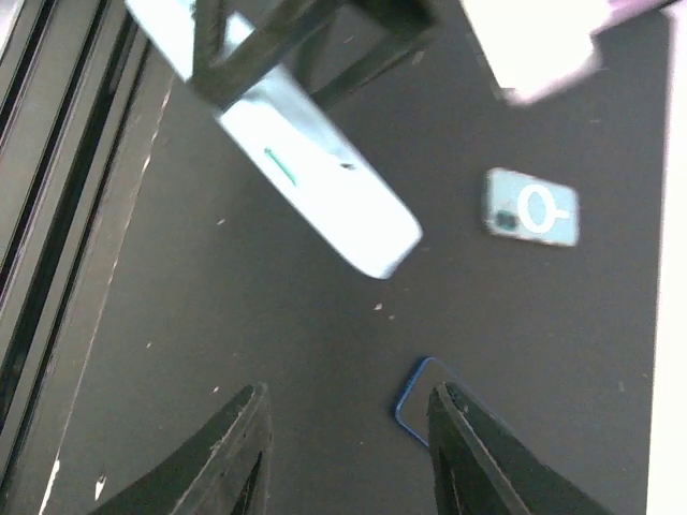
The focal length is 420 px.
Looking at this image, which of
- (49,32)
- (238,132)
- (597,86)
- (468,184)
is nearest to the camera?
(238,132)

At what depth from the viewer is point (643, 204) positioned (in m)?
0.614

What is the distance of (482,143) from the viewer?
1.555ft

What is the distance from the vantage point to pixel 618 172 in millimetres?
592

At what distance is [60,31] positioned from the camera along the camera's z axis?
296mm

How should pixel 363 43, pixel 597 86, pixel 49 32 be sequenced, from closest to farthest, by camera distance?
pixel 49 32 → pixel 363 43 → pixel 597 86

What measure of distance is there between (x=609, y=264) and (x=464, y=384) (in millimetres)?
297

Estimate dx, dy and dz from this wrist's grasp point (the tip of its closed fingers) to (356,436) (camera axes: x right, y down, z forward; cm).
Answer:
(1.3, 12.5, 27.9)

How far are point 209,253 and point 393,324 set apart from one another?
7.16 inches

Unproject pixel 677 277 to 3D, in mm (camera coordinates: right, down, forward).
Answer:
(491, 27, 602)

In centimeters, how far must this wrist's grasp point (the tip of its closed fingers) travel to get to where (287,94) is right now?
15.0

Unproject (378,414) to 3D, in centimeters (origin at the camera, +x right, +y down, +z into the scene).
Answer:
(3.6, 14.4, 38.6)

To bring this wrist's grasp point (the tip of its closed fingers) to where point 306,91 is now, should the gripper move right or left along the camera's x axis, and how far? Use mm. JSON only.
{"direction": "left", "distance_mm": 20}

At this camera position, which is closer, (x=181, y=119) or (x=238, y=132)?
(x=238, y=132)

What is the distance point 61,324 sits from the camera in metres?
0.284

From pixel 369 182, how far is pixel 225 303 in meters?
0.191

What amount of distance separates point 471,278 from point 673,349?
0.368 metres

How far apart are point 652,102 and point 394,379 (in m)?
0.618

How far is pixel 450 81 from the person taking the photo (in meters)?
0.460

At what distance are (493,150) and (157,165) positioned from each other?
35.9 cm

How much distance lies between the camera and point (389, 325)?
39.9 cm

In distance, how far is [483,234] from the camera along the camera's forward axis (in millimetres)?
464

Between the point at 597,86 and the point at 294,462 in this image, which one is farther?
the point at 597,86

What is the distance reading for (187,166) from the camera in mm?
328

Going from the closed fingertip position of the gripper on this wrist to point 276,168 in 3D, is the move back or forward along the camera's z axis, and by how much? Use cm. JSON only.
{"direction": "forward", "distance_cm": 5.6}

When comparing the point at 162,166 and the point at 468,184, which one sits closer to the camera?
the point at 162,166

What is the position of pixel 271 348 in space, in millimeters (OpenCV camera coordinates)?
(-56, 73, 346)
